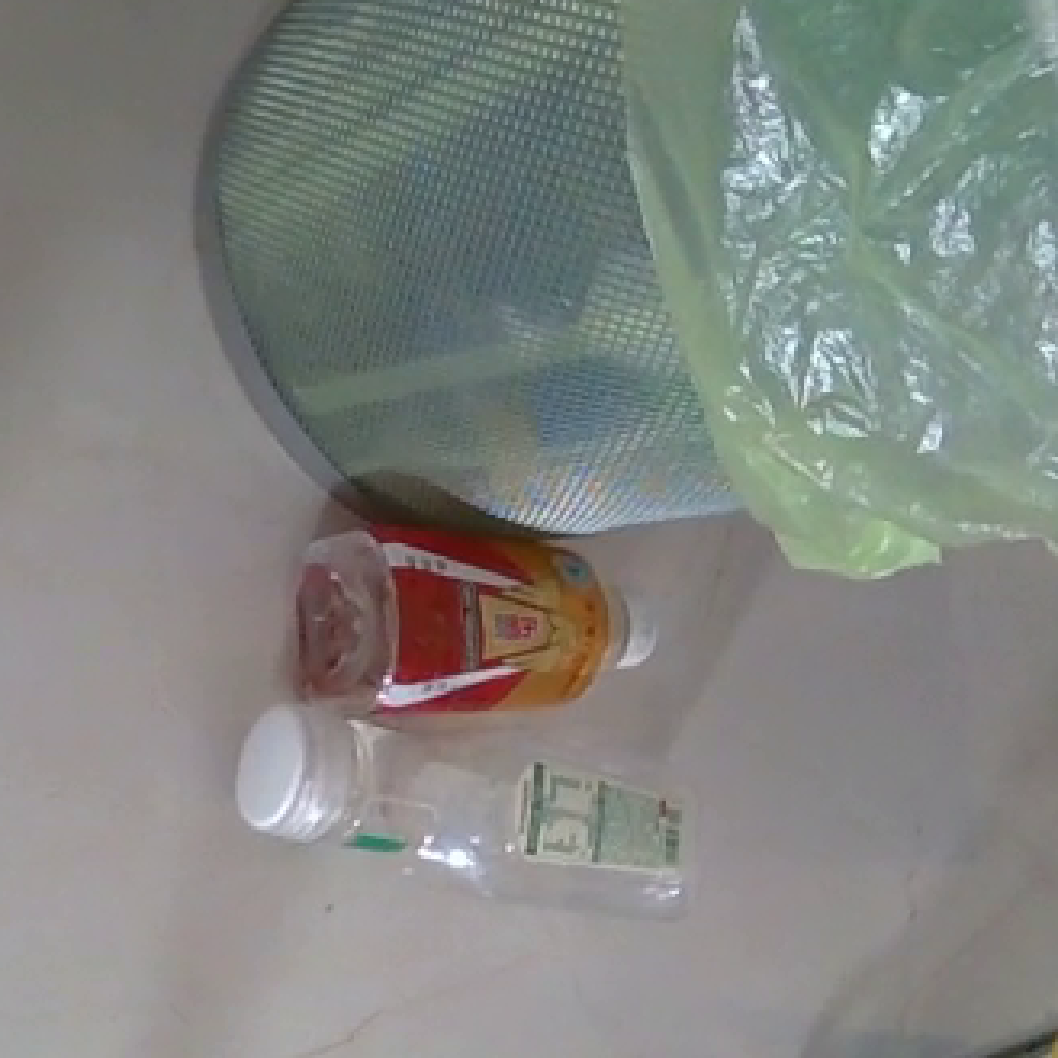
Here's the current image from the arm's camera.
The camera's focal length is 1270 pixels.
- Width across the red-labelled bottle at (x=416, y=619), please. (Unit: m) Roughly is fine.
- roughly 0.05 meters
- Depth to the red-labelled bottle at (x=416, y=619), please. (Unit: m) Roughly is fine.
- roughly 0.38 meters
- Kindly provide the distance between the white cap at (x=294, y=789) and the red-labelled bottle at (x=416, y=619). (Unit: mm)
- roughly 62 millimeters
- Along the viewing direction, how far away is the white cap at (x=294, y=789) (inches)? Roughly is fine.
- roughly 14 inches
